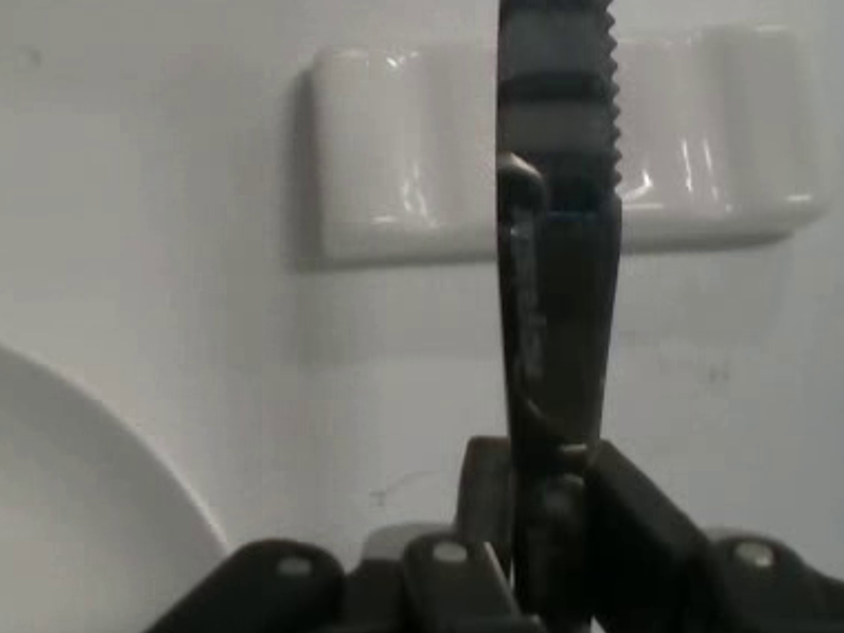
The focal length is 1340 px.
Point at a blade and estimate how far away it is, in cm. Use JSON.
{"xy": [556, 158], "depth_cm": 16.5}
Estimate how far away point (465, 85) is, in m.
0.28
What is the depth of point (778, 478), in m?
0.28
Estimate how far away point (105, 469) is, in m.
0.26
